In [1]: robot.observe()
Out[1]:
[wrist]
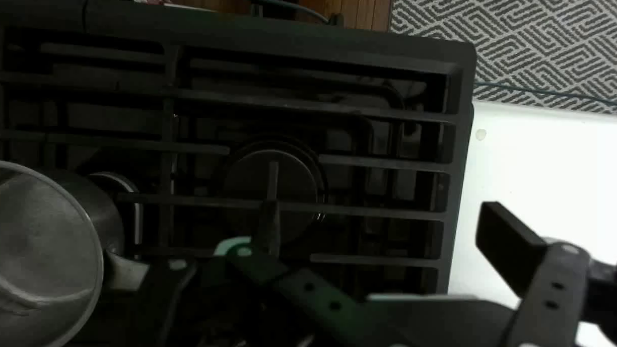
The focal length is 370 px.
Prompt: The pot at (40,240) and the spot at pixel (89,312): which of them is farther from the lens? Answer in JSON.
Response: {"value": "pot at (40,240)"}

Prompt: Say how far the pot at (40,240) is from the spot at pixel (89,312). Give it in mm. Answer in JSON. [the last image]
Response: {"value_mm": 115}

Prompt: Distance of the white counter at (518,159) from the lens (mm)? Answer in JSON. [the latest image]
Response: {"value_mm": 410}

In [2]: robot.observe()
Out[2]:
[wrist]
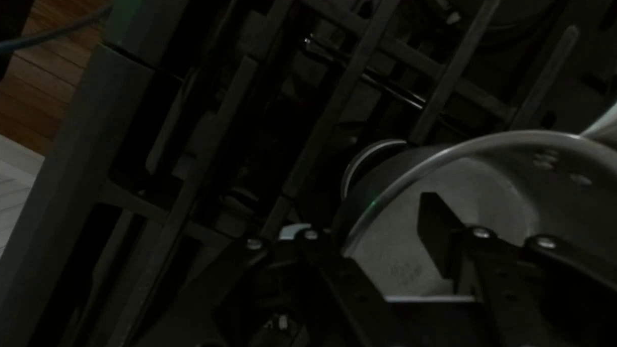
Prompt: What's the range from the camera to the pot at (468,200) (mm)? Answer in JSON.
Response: {"value_mm": 210}

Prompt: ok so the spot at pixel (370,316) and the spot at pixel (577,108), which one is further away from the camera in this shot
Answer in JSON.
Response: {"value": "spot at pixel (577,108)"}

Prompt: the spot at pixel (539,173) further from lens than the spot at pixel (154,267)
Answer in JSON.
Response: {"value": false}

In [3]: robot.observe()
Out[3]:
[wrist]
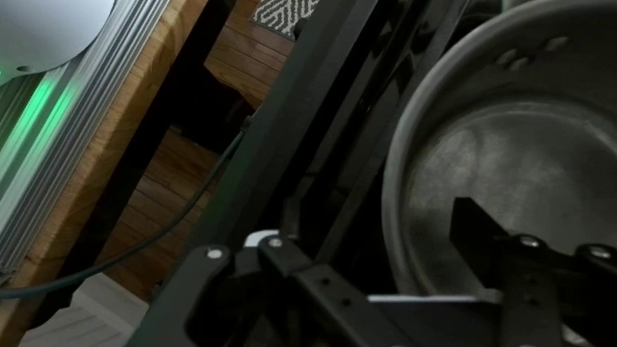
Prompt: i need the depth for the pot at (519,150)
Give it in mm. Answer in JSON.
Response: {"value_mm": 205}

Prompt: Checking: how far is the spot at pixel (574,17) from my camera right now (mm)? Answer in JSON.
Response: {"value_mm": 147}

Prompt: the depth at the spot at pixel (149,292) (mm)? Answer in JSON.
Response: {"value_mm": 1175}

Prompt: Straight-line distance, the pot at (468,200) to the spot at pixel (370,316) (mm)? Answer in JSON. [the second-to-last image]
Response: {"value_mm": 154}

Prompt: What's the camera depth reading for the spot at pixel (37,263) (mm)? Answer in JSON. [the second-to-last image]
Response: {"value_mm": 213}

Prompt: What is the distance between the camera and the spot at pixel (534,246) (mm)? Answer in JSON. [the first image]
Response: {"value_mm": 124}

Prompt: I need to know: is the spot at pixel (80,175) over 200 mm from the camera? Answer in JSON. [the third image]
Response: {"value": true}

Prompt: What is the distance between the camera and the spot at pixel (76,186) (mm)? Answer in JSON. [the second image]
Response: {"value_mm": 205}

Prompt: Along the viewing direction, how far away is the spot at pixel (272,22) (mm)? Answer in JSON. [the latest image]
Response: {"value_mm": 1284}

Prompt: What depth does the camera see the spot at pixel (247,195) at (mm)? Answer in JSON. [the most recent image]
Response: {"value_mm": 216}

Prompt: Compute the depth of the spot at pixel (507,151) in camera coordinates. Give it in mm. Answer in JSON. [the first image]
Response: {"value_mm": 408}

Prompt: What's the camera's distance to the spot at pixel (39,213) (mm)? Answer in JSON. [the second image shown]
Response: {"value_mm": 208}

